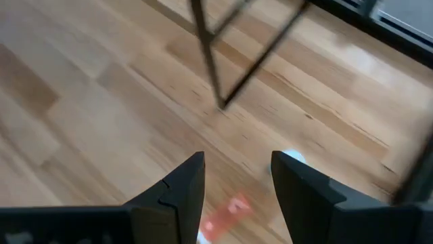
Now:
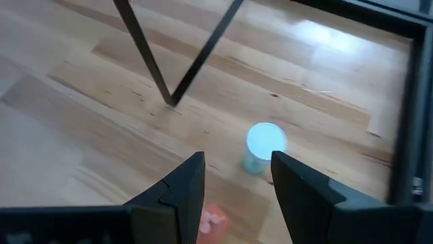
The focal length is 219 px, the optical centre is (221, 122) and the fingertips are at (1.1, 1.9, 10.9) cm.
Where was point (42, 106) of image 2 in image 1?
[124, 90]
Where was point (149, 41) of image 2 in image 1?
[212, 46]
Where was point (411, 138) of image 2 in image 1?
[417, 180]
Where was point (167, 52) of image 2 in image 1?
[224, 59]
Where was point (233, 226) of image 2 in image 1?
[252, 212]
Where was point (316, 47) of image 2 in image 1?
[357, 76]
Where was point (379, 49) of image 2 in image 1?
[419, 89]
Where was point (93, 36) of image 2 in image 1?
[166, 36]
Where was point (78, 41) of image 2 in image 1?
[154, 38]
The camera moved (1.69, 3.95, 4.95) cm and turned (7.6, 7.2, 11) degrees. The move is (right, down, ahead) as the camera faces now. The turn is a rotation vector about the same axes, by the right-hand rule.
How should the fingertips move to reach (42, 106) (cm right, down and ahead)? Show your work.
Match in image 1: (124, 90)
Lens distortion: small
Without the rotation = (124, 90) rotated by (-7.6, -7.2, -11) degrees = (88, 141)
Parallax in x = 88 - 42 = 46 px
Pixels from centre = 88 - 221 = -133 px
Depth = (focal length × move right - pixels from centre × move ahead) / parallax = (219 × 1.69 - (-133) × 4.95) / 46 = (370.11 - (-658.35)) / 46 = 1028.46 / 46 = 22.4 cm
Right of the camera ≈ -18.6 cm
Down from the camera ≈ -1.7 cm
From the fingertips = (right, down, depth) - fingertips = (-18.6, -1.7, 22.4) - (1.1, 1.9, 10.9) = (-19.7, -3.6, 11.5) cm
Between the fingers? no
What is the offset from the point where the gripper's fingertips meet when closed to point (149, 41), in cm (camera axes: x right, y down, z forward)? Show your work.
Match in image 1: (212, 46)
Lens distortion: small
Without the rotation = (212, 46) rotated by (-7.6, -7.2, -11) degrees = (174, 82)
Parallax in y = 82 - 41 = 41 px
Pixels from centre = 82 - 122 = -40 px
Depth = (focal length × move down - pixels from centre × move ahead) / parallax = (219 × 3.95 - (-40) × 4.95) / 41 = (865.05 - (-198)) / 41 = 1063.05 / 41 = 25.9 cm
Right of the camera = (x - centre x) × depth / focal length = (149 - 221) × 25.9 / 219 = -8.5 cm
Down from the camera = (y - centre y) × depth / focal length = (41 - 122) × 25.9 / 219 = -9.6 cm
From the fingertips = (right, down, depth) - fingertips = (-8.5, -9.6, 25.9) - (1.1, 1.9, 10.9) = (-9.6, -11.5, 15.0) cm
Between the fingers? no
